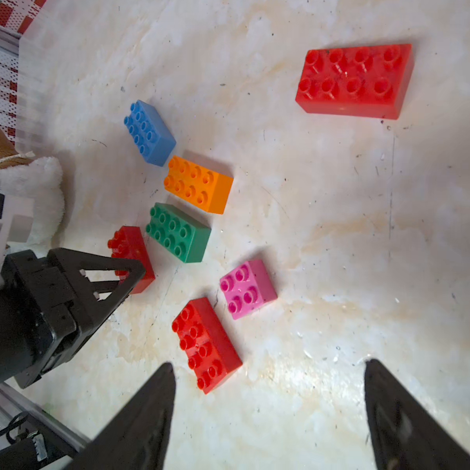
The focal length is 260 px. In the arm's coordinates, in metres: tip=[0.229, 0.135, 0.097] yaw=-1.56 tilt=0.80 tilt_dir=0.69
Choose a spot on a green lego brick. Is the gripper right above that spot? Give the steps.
Green lego brick: at (176, 230)
Where the gripper would land: (343, 330)
Error right in the picture ≈ -0.143 m
Error up in the picture ≈ 0.069 m
Picture right, in the arm's axes = (cos(yaw), sin(yaw)) = (cos(-1.56), sin(-1.56)) = (0.011, -1.000)
Picture up, in the arm's axes = (-sin(yaw), cos(yaw)) = (1.000, 0.011)
Move = error right · picture right + error up · picture up = -0.143 · (0.011, -1.000) + 0.069 · (1.000, 0.011) = (0.067, 0.144) m
New position = tip + move = (0.229, 0.135) + (0.067, 0.144) = (0.296, 0.279) m
Distance to move = √(0.067² + 0.144²) = 0.159 m
Lined up (within 0.02 m)? 0.159 ≥ 0.02, so no
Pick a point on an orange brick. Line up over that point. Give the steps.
Orange brick: at (197, 185)
Where the gripper would land: (343, 330)
Error right in the picture ≈ -0.117 m
Error up in the picture ≈ 0.104 m
Picture right, in the arm's axes = (cos(yaw), sin(yaw)) = (cos(-1.56), sin(-1.56)) = (0.011, -1.000)
Picture up, in the arm's axes = (-sin(yaw), cos(yaw)) = (1.000, 0.011)
Move = error right · picture right + error up · picture up = -0.117 · (0.011, -1.000) + 0.104 · (1.000, 0.011) = (0.103, 0.118) m
New position = tip + move = (0.229, 0.135) + (0.103, 0.118) = (0.332, 0.253) m
Distance to move = √(0.103² + 0.118²) = 0.157 m
Already lined up (within 0.02 m)? 0.157 ≥ 0.02, so no
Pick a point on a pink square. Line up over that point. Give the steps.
Pink square: at (247, 288)
Where the gripper would land: (343, 330)
Error right in the picture ≈ -0.064 m
Error up in the picture ≈ 0.024 m
Picture right, in the arm's axes = (cos(yaw), sin(yaw)) = (cos(-1.56), sin(-1.56)) = (0.011, -1.000)
Picture up, in the arm's axes = (-sin(yaw), cos(yaw)) = (1.000, 0.011)
Move = error right · picture right + error up · picture up = -0.064 · (0.011, -1.000) + 0.024 · (1.000, 0.011) = (0.023, 0.064) m
New position = tip + move = (0.229, 0.135) + (0.023, 0.064) = (0.252, 0.199) m
Distance to move = √(0.023² + 0.064²) = 0.068 m
Already lined up (within 0.02 m)? 0.068 ≥ 0.02, so no
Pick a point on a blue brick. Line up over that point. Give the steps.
Blue brick: at (148, 129)
Where the gripper would land: (343, 330)
Error right in the picture ≈ -0.189 m
Error up in the picture ≈ 0.169 m
Picture right, in the arm's axes = (cos(yaw), sin(yaw)) = (cos(-1.56), sin(-1.56)) = (0.011, -1.000)
Picture up, in the arm's axes = (-sin(yaw), cos(yaw)) = (1.000, 0.011)
Move = error right · picture right + error up · picture up = -0.189 · (0.011, -1.000) + 0.169 · (1.000, 0.011) = (0.167, 0.191) m
New position = tip + move = (0.229, 0.135) + (0.167, 0.191) = (0.396, 0.326) m
Distance to move = √(0.167² + 0.191²) = 0.254 m
Already lined up (within 0.02 m)? 0.254 ≥ 0.02, so no
